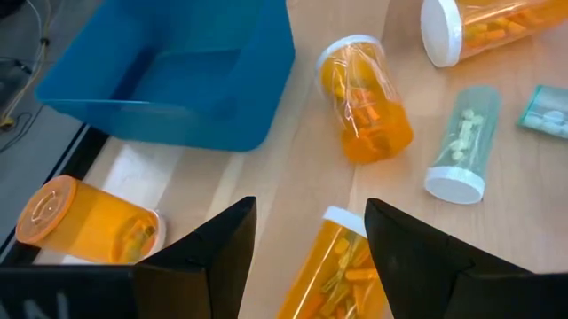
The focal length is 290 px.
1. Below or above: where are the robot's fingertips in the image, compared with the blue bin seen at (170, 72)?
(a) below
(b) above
a
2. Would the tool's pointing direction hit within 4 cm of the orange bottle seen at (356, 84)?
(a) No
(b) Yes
a
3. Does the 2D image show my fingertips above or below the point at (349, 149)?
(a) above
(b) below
b
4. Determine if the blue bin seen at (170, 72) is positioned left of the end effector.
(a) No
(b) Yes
b
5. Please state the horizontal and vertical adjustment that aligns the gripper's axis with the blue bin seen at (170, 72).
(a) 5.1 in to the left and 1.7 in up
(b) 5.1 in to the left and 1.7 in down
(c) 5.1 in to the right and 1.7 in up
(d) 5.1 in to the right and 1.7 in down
a
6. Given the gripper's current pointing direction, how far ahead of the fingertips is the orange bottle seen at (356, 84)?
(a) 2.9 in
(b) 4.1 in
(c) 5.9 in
a
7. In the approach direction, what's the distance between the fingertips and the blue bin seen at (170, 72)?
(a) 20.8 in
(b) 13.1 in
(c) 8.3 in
c
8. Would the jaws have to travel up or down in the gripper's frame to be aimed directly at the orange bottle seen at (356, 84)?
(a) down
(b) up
b
